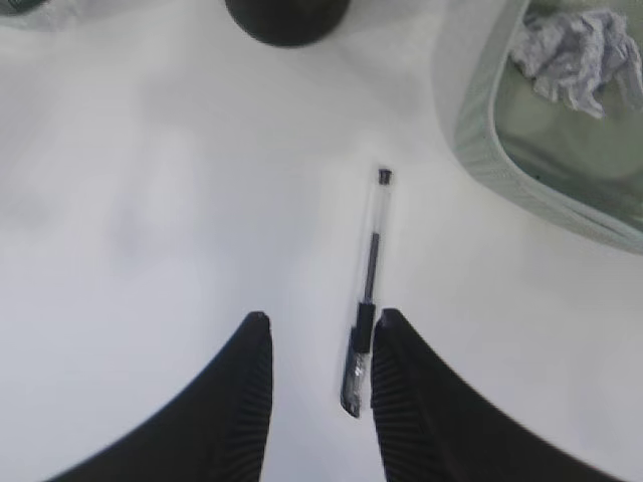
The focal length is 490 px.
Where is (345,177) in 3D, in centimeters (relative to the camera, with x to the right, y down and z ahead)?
(1.3, -2.7, 30.1)

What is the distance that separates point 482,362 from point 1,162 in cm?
31.2

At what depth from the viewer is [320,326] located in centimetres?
29.7

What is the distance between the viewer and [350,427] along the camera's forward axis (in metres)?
0.296

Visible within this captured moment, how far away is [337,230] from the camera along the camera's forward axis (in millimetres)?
300

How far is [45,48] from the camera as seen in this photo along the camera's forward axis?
301 millimetres

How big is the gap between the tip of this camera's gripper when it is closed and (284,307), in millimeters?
179

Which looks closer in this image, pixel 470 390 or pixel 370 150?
pixel 470 390

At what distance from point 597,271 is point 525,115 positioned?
10.5 cm

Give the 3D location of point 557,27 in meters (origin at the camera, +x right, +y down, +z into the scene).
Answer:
(0.143, -0.119, 0.305)

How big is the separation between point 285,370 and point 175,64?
197 mm

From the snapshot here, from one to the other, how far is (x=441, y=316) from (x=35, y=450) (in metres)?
0.251

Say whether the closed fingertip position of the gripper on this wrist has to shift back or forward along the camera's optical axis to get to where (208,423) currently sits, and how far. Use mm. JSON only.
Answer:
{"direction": "back", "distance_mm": 48}

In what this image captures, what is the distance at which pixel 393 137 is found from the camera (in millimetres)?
304

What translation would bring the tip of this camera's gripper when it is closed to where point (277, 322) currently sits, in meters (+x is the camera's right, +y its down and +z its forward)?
(-0.026, 0.035, 0.175)

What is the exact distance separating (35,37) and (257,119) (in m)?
0.143

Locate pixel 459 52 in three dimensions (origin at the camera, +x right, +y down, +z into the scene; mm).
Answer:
(84, -105, 307)

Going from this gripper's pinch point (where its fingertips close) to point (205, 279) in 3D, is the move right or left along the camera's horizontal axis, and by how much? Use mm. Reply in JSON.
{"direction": "left", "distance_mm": 70}

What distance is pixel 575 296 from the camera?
303 millimetres

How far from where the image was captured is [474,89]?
0.904 feet

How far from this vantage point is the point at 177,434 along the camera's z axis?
7.0cm

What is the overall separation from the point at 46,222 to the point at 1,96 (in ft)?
0.266

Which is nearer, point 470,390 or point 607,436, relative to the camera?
point 470,390

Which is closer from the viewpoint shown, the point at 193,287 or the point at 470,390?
the point at 470,390

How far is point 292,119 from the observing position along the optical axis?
0.992 ft
